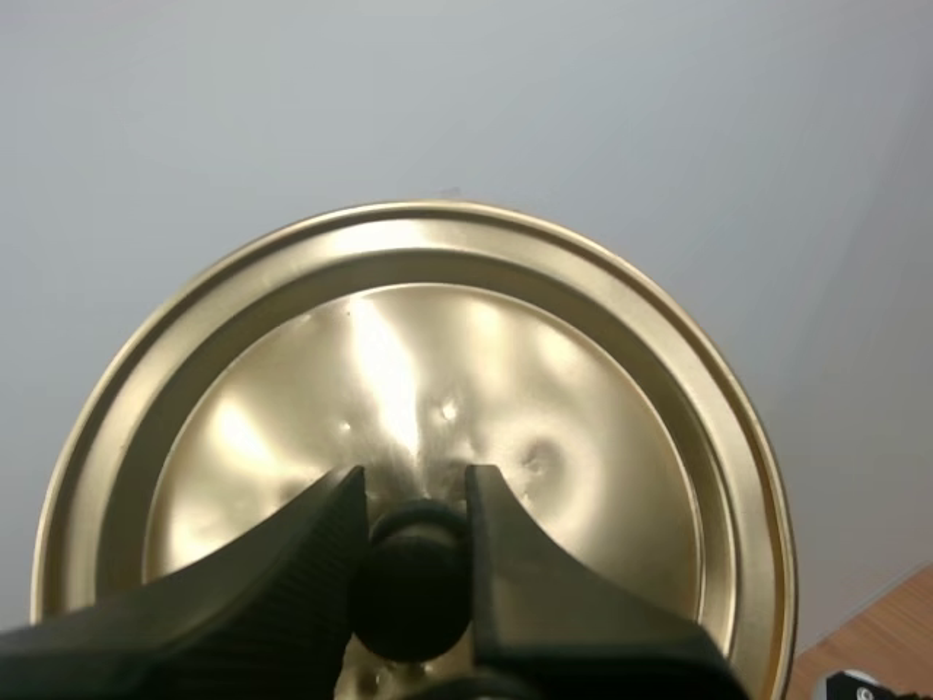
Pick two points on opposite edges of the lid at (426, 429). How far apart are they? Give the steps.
True span ≈ 16.0 cm
Edges: (94, 394), (774, 467)
Span in the image = √((774 - 94)² + (467 - 394)²) = 684 px
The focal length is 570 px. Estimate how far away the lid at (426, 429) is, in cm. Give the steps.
Distance = focal length · true span / span in the image = 570 · 16.0 / 684 = 13.3 cm
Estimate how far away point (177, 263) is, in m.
0.328
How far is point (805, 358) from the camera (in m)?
0.455
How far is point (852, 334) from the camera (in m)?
0.460
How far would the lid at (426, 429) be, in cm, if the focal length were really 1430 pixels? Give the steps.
Distance = focal length · true span / span in the image = 1430 · 16.0 / 684 = 33.5 cm
